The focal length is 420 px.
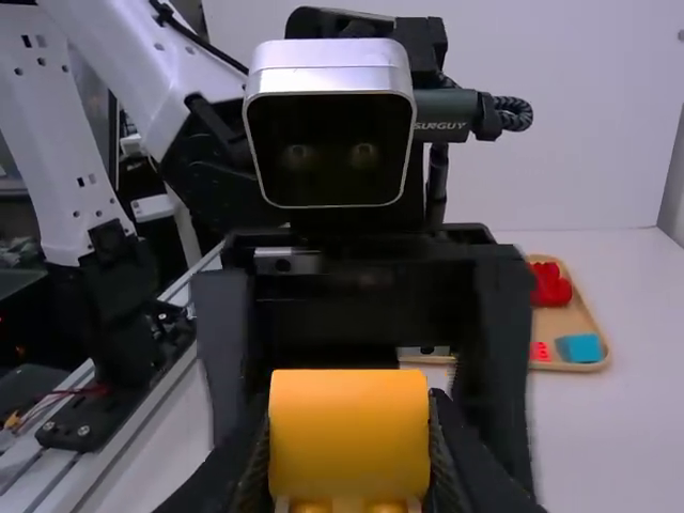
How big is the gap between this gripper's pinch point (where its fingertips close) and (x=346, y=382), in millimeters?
14

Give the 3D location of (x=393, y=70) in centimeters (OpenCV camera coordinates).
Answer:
(1.2, -4.7, 10.3)

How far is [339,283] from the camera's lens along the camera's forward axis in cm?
14.6

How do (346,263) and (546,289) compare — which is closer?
(346,263)

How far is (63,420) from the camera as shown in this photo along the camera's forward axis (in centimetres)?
40.0

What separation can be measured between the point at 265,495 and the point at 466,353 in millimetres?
87

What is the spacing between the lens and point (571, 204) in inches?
29.19

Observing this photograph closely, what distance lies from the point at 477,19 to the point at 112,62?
1.908 feet

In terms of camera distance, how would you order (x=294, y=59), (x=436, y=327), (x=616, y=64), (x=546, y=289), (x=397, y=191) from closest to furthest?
(x=294, y=59) < (x=397, y=191) < (x=436, y=327) < (x=546, y=289) < (x=616, y=64)

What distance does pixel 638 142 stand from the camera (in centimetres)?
67.7

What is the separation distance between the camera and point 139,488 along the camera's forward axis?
374mm

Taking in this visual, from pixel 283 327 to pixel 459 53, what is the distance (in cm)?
65.5

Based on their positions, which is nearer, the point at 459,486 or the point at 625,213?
the point at 459,486

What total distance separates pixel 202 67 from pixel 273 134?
0.581 ft

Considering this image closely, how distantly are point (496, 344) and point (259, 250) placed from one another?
0.087 metres

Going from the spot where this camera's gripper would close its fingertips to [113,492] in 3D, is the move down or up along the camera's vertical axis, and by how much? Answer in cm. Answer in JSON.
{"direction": "down", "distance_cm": 17.3}

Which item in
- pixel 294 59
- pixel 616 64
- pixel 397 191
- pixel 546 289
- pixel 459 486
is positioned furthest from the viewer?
pixel 616 64

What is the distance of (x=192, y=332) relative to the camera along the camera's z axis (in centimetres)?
51.4

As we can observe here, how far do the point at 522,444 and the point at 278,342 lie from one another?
88 mm

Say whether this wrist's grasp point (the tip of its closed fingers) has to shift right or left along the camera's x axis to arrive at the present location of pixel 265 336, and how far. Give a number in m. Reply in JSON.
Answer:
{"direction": "left", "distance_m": 0.030}

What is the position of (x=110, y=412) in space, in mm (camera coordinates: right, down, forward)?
(-227, 147, 406)

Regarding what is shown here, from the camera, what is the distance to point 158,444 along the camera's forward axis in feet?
1.375

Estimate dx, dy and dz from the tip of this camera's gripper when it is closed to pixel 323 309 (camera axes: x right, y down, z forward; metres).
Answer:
(-0.008, -0.018, 0.055)

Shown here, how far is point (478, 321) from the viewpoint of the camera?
0.429ft

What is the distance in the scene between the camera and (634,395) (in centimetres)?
41.0

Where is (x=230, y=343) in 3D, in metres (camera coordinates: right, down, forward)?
(-0.032, 0.023, 0.120)

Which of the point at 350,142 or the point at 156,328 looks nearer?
the point at 350,142
